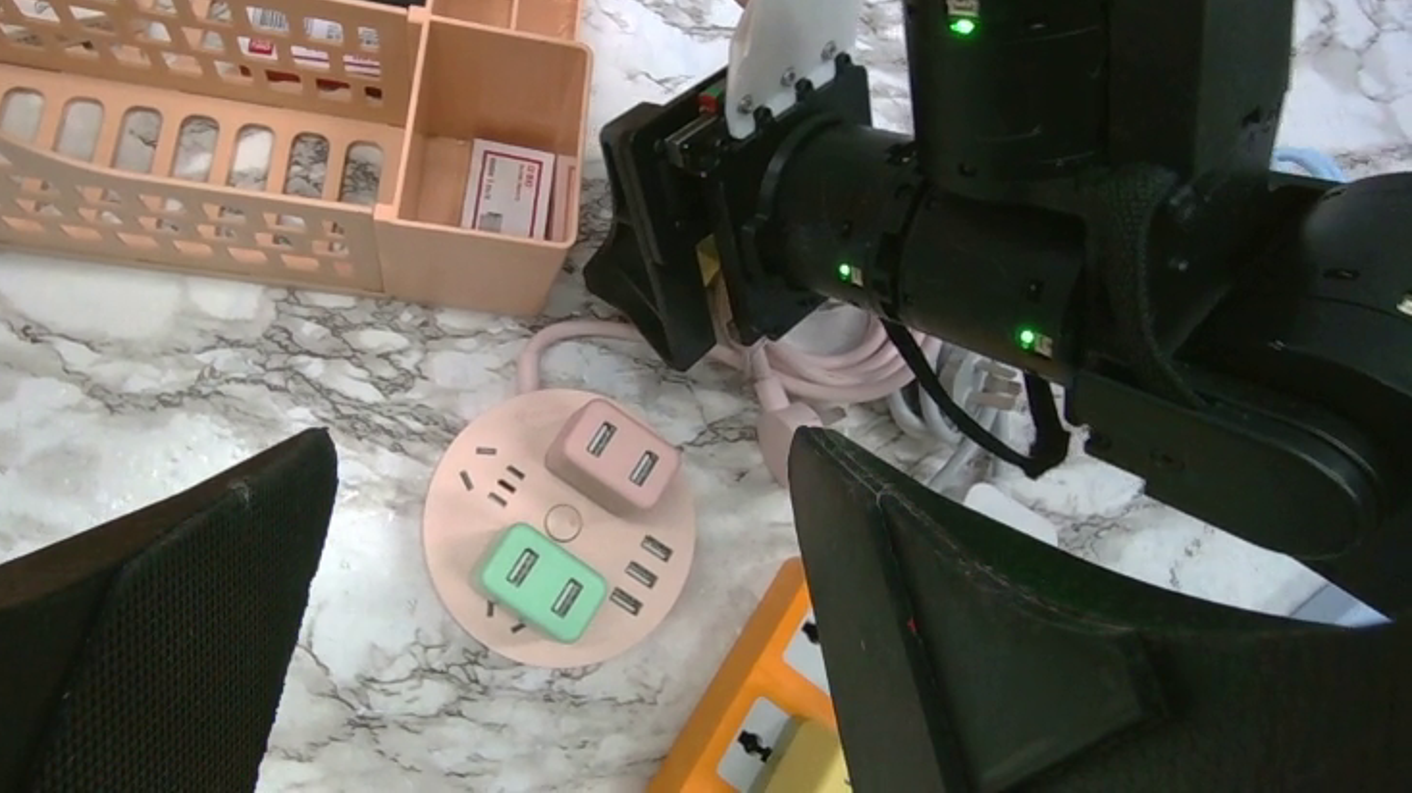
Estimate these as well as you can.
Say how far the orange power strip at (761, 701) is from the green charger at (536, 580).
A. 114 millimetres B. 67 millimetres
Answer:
A
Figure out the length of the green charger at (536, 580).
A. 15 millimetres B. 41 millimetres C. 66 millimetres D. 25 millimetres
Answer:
B
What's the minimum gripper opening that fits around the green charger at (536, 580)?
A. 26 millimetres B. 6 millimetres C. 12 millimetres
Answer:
A
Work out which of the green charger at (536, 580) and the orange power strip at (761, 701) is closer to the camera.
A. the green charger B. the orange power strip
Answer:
A
